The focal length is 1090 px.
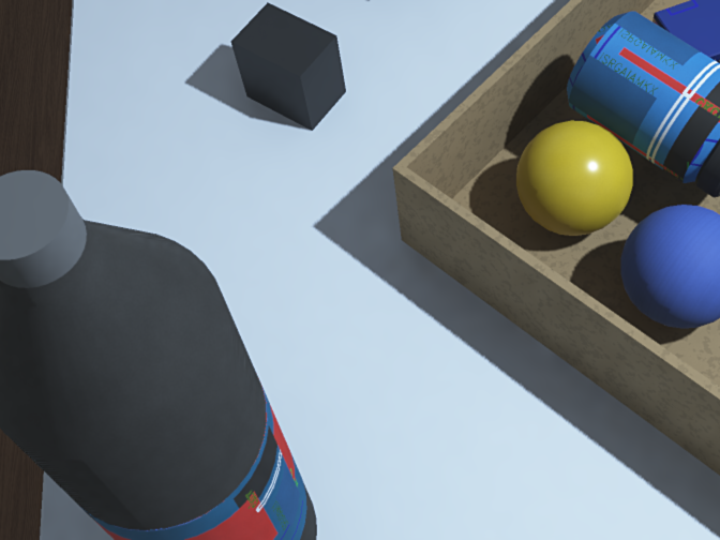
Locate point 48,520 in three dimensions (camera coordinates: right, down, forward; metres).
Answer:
(-0.168, 0.135, 0.587)

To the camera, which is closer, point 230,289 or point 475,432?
point 475,432

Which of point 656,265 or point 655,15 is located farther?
point 655,15

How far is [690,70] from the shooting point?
582mm

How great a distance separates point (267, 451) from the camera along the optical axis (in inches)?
17.33

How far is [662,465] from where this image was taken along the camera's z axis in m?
0.569

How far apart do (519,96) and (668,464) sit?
0.230 meters

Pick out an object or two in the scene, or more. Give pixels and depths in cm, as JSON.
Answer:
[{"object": "ball", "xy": [574, 178], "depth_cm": 58.9}, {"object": "bottle", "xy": [126, 374], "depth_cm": 33.8}, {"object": "jar", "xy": [671, 103], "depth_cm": 58.0}]

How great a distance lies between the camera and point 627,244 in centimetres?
58.4

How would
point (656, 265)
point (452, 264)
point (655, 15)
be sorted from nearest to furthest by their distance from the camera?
point (656, 265), point (452, 264), point (655, 15)

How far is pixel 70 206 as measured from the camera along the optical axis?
12.06 inches

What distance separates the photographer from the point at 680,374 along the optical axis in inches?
20.31

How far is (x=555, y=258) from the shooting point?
0.634 m

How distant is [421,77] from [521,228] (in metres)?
0.135

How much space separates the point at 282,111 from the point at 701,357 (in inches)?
11.94

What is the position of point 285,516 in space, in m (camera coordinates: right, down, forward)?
(-0.034, 0.112, 0.492)

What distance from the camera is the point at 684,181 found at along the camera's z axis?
603 mm

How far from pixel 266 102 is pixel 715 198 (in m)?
0.288
